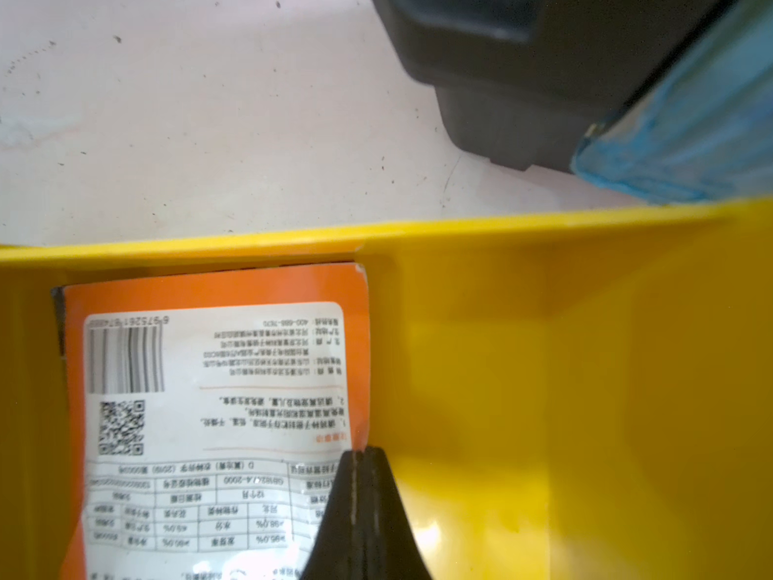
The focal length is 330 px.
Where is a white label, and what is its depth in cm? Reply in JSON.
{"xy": [218, 425], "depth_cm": 11.2}
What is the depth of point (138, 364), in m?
0.113
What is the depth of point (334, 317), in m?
0.109
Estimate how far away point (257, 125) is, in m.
0.195
